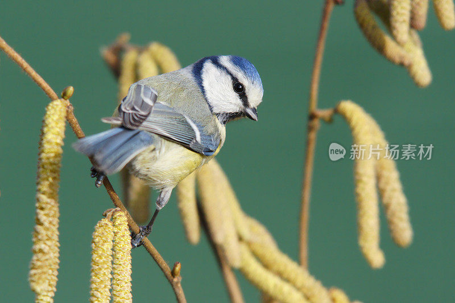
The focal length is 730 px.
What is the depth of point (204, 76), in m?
0.352
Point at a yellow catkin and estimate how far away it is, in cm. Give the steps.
Location: (364, 184)
Endpoints: (354, 103), (375, 267)
Span in pixels = √((375 - 354)² + (267 - 103)²) = 165 px
Physical span ≈ 7.5 cm
Distance = focal length × physical span / span in pixels = 730 × 7.5 / 165 = 33.2 cm
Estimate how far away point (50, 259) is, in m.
0.236
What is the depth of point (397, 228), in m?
0.341
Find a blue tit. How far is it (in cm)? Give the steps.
Location: (175, 124)
Endpoints: (96, 180), (253, 66)
Span in pixels = √((253 - 96)² + (180 - 66)²) = 194 px
Physical span ≈ 8.7 cm
Distance = focal length × physical span / span in pixels = 730 × 8.7 / 194 = 32.7 cm
